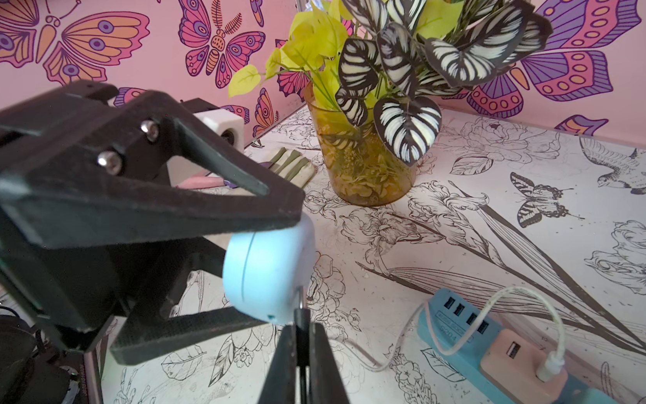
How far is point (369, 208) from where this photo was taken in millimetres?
422

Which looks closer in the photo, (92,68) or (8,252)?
(8,252)

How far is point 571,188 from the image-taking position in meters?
0.38

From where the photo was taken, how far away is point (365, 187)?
0.41 metres

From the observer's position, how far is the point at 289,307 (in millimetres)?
98

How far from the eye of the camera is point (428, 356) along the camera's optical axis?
0.28m

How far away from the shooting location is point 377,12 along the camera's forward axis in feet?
0.74

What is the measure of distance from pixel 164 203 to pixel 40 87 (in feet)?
1.86

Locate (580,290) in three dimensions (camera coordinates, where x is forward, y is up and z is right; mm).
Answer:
(298, -85, 264)

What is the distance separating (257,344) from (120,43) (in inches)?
21.38

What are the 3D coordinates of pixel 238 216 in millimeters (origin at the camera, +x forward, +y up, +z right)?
(83, -4, -27)

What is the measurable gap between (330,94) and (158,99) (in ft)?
0.82

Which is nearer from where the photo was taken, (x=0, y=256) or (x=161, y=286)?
(x=0, y=256)

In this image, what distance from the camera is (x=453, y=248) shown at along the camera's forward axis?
13.92 inches

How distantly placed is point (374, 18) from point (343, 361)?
314mm

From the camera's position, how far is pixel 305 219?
0.328 ft

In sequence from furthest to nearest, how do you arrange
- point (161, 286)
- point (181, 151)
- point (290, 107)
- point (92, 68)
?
point (290, 107) > point (92, 68) > point (161, 286) > point (181, 151)

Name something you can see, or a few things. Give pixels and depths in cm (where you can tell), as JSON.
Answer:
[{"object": "blue power strip", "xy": [463, 324]}, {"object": "case", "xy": [266, 274], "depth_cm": 8.9}, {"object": "black charging plug", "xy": [301, 314], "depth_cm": 9.4}]
